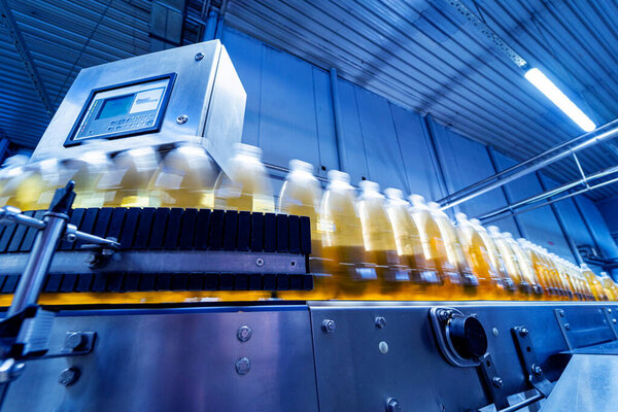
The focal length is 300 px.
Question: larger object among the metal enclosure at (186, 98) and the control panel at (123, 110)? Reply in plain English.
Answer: That would be the metal enclosure.

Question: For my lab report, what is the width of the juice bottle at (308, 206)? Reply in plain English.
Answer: I'd estimate 9.7 centimeters.

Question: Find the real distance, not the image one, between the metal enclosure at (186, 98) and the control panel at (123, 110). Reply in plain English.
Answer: That's roughly 12.2 centimeters.

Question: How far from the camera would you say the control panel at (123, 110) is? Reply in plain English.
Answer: 55.4 centimeters.

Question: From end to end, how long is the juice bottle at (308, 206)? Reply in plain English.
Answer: Roughly 33.2 centimeters at its longest.

